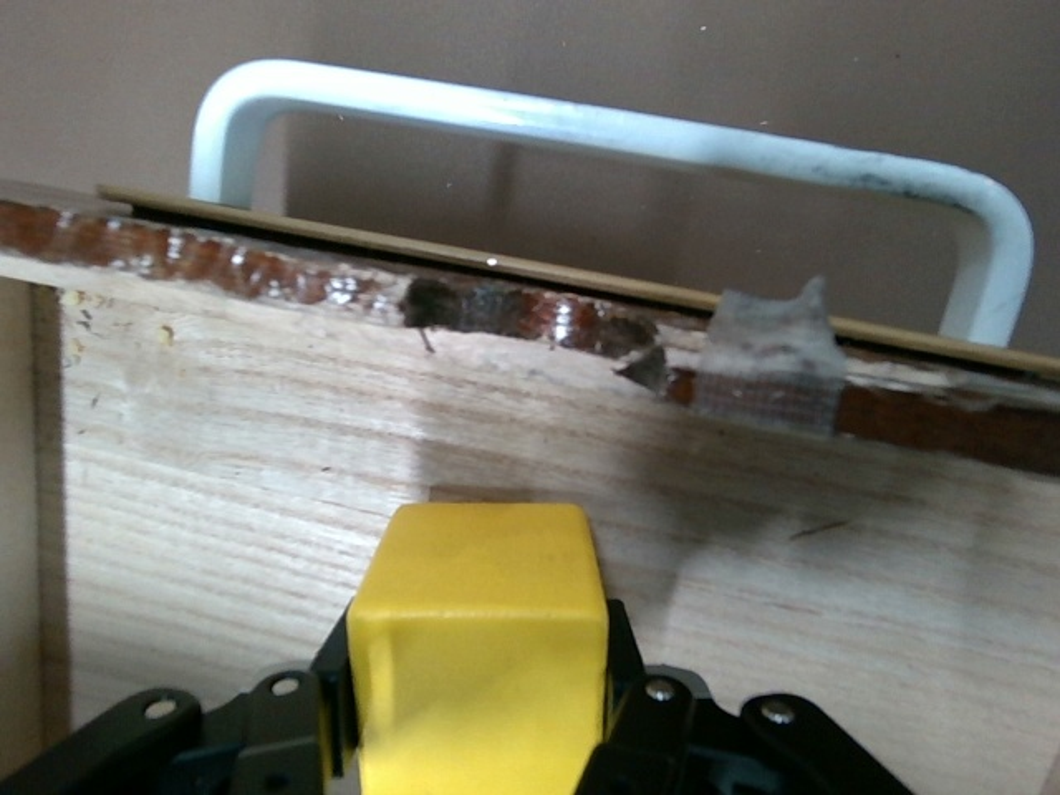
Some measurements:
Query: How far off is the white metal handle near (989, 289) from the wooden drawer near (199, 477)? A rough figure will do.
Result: 20 cm
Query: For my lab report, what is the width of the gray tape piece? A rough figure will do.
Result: 2 cm
